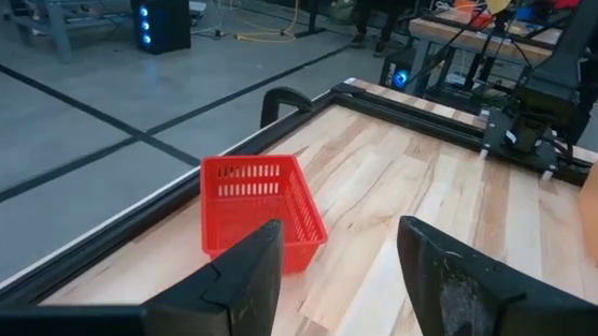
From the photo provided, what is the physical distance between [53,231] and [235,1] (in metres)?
4.757

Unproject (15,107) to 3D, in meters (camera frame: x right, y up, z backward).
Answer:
(-1.835, 0.390, -2.309)

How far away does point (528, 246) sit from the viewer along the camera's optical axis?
0.432 m

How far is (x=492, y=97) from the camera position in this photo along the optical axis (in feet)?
8.915

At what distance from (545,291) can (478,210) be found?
0.476 meters

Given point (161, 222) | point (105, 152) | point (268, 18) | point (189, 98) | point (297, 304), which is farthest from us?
point (268, 18)

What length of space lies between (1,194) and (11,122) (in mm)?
751

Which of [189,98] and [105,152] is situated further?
[189,98]

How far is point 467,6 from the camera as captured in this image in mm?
1991

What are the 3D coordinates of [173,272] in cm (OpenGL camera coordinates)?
(-12.4, -10.3, -34.8)

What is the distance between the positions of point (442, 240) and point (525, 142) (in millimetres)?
622

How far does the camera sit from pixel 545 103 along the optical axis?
0.540 m

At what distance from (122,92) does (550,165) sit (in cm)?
278.6

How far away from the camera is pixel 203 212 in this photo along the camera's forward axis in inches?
13.57

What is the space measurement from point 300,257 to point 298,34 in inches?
183.10

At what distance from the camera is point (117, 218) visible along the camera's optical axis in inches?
14.75

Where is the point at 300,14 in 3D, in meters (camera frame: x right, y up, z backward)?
(0.026, 2.182, -4.936)

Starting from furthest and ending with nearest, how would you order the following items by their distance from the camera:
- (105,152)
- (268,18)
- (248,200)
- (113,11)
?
(268,18)
(113,11)
(105,152)
(248,200)

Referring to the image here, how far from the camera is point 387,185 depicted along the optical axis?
0.515 meters

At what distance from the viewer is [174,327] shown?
38 millimetres

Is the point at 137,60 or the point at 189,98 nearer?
the point at 189,98

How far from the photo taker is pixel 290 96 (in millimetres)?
651

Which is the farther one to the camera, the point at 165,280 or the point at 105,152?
the point at 105,152
